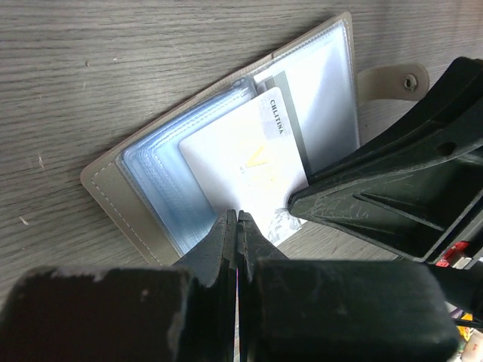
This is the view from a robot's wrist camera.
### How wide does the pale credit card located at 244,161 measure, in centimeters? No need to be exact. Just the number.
5

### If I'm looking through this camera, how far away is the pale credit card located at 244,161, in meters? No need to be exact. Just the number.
0.14

